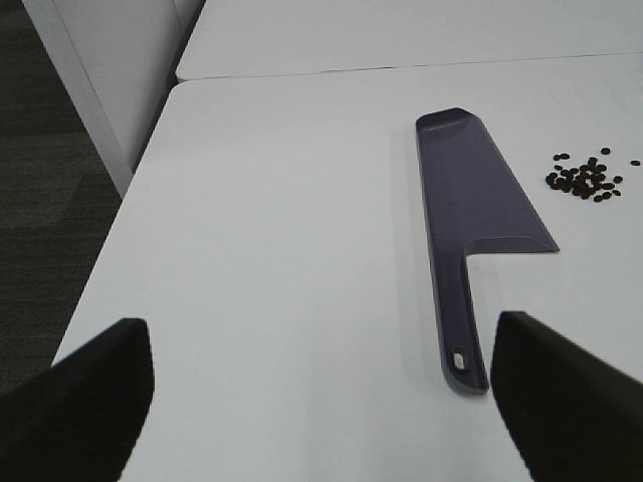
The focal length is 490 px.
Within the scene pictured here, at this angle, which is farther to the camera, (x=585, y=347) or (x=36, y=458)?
(x=585, y=347)

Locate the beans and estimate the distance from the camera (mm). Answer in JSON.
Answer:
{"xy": [585, 180], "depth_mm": 499}

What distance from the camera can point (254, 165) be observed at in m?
0.548

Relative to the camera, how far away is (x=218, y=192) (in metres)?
0.522

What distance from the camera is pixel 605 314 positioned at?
0.399 metres

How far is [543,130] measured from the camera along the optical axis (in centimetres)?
55.5

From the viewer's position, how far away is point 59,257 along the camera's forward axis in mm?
1300

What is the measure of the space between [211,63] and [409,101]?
0.936 feet

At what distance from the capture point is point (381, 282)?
43.3 centimetres

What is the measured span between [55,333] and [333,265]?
95.7cm

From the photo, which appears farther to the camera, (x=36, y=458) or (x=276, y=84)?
(x=276, y=84)

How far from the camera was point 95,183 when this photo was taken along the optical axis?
1.486 meters

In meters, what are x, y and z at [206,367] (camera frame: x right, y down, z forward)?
(-0.089, 0.116, 0.391)

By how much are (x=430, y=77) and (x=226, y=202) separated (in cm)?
31.6

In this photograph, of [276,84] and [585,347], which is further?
[276,84]

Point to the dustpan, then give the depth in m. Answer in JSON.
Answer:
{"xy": [472, 192], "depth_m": 0.495}

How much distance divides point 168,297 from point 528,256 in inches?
12.60

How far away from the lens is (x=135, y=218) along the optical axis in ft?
1.653

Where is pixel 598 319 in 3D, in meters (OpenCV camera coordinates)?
(0.220, 0.079, 0.396)
